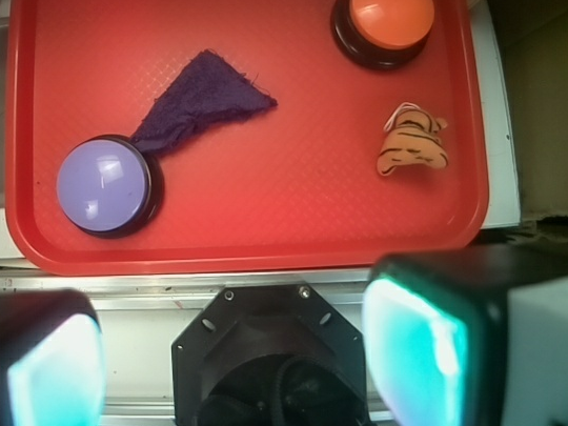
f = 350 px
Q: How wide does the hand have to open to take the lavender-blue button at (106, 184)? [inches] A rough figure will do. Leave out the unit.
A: 3
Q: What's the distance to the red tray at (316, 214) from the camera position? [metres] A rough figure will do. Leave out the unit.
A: 0.30
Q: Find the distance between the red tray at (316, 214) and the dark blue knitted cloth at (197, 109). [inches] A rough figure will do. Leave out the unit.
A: 5
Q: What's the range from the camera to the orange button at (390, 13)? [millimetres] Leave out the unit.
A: 272
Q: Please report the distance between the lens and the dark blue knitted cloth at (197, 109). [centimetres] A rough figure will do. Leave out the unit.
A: 28
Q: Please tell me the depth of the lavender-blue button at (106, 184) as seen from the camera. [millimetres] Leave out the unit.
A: 268
